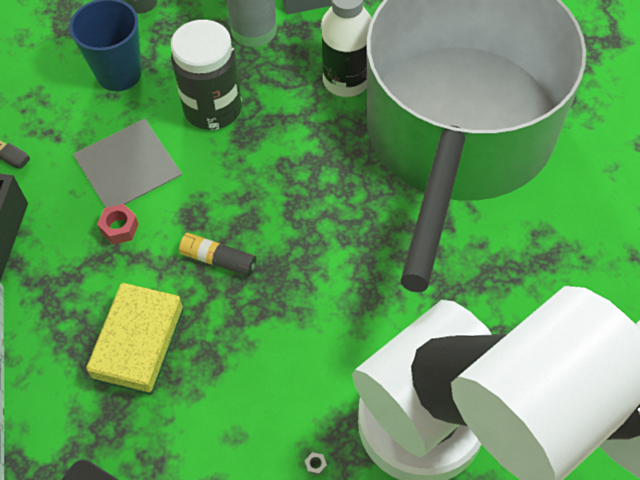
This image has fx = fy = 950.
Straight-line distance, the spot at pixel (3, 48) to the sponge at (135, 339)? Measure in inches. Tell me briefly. Straight line: 15.8 inches.
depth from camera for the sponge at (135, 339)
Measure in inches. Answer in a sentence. That's 32.7 inches.
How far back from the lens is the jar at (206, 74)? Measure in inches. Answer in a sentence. It's about 35.4 inches away.
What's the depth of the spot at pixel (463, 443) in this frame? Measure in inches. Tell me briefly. Maybe 30.4 inches.
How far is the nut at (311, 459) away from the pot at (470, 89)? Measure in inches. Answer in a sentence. It's about 16.7 inches.
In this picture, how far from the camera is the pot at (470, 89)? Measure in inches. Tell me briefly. Around 39.0 inches.
